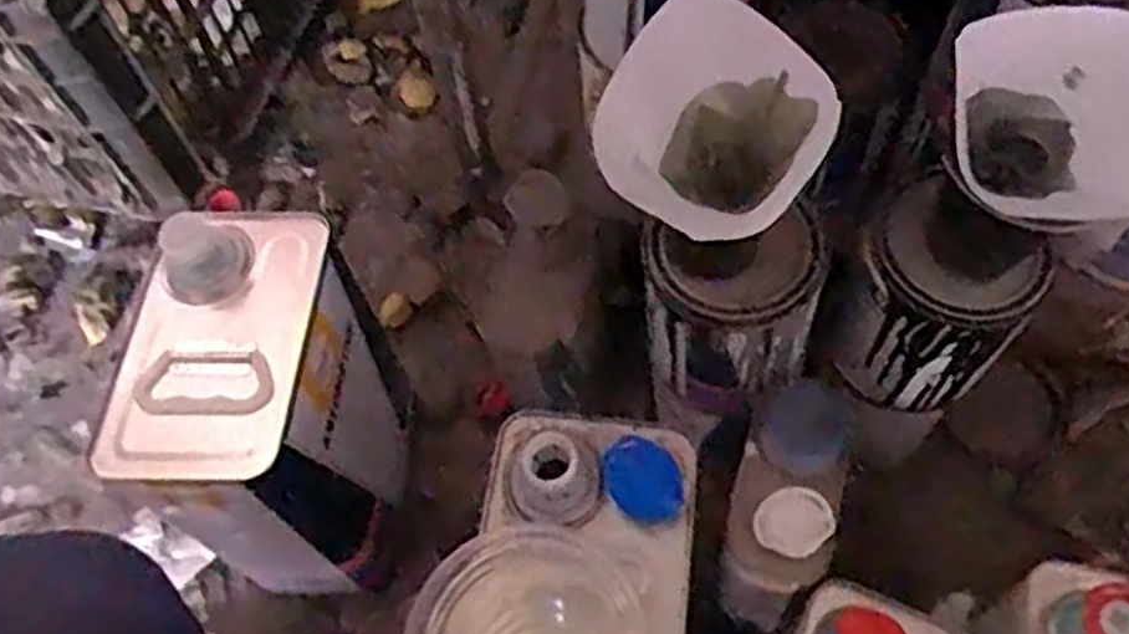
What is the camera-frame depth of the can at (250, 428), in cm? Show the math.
Opposite edges: (267, 213), (267, 592)
Real span across the line of sight ≈ 25.0 cm
Span in pixels = 592 - 213 = 379 px
Focal length ≈ 970 px
Distance from the camera = focal length × real span / span in pixels = 970 × 25.0 / 379 = 64.0 cm
